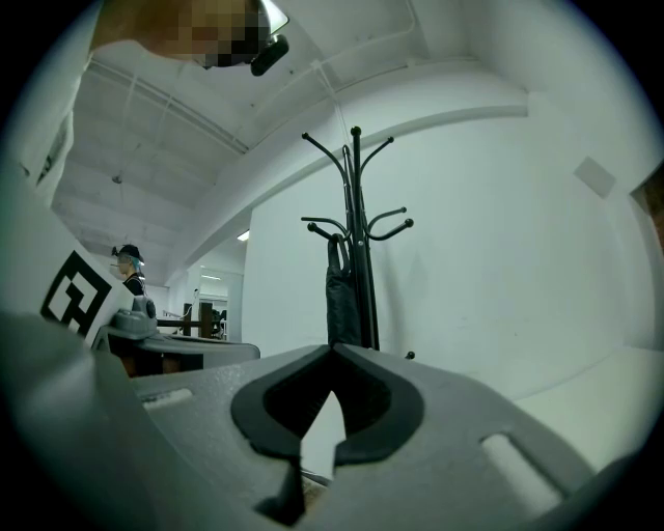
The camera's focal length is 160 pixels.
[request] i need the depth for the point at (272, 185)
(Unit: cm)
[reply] about 133.1 centimetres
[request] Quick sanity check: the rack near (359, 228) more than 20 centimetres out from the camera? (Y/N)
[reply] Y
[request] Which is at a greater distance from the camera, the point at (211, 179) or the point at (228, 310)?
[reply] the point at (228, 310)
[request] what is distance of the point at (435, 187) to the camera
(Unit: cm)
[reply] about 64.9 centimetres
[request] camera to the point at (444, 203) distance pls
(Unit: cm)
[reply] about 61.0 centimetres
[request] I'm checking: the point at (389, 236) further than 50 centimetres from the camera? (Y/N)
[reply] N
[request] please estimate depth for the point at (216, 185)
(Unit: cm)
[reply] about 265.1 centimetres
